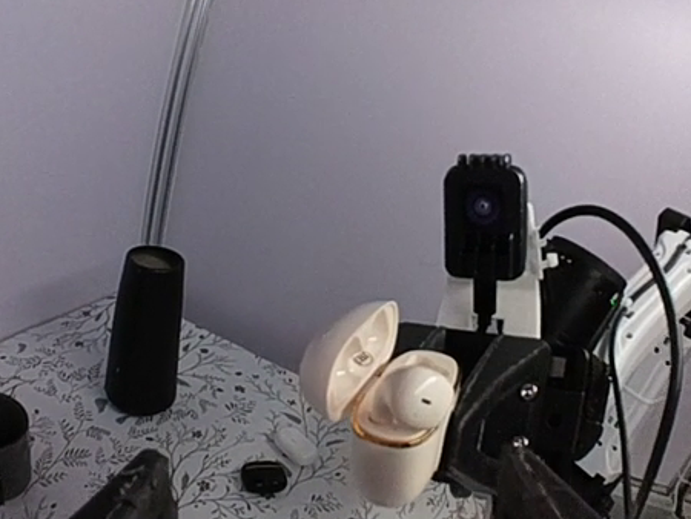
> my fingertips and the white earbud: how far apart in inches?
1.2
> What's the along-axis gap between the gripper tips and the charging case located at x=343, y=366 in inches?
1.5
